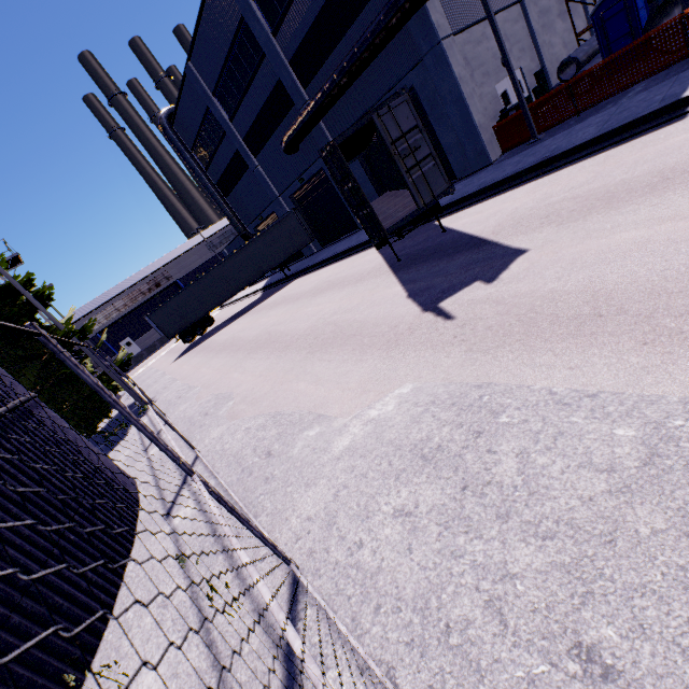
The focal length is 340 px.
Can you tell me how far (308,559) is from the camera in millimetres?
3510

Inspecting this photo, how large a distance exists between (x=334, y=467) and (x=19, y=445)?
499cm

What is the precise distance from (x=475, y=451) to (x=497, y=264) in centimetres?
470

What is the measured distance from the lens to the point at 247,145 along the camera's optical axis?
25344 mm

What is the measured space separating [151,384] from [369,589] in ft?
72.5

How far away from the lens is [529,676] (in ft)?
6.40

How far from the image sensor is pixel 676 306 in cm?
357

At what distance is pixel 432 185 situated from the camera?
7.77 metres

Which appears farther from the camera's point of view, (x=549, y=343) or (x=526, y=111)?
(x=526, y=111)

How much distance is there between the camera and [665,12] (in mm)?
13375

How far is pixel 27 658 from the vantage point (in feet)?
11.9

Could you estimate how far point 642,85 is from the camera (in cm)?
1120

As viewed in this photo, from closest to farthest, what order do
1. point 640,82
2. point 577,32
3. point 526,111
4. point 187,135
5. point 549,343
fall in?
1. point 549,343
2. point 640,82
3. point 526,111
4. point 577,32
5. point 187,135

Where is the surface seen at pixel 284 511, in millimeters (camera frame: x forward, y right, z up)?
(4316, -749, -2098)

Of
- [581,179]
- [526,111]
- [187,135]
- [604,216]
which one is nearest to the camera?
[604,216]

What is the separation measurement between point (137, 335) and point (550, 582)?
2244 inches

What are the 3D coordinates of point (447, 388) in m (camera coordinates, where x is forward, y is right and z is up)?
(4.55, 1.36, -0.58)

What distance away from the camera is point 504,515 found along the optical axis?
275cm

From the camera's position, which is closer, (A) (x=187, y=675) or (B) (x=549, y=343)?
(A) (x=187, y=675)

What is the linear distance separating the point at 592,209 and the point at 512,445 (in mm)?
5608

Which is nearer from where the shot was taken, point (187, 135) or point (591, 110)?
point (591, 110)

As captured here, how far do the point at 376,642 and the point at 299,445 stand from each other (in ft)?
10.1

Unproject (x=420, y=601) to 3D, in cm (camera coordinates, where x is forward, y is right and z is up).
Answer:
(259, 57, -193)
